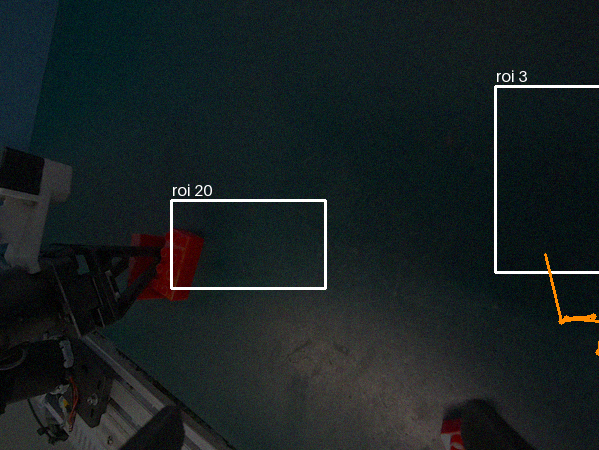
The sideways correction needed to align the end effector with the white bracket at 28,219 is 22.3 cm to the left.
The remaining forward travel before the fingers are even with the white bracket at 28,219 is 16.8 cm.
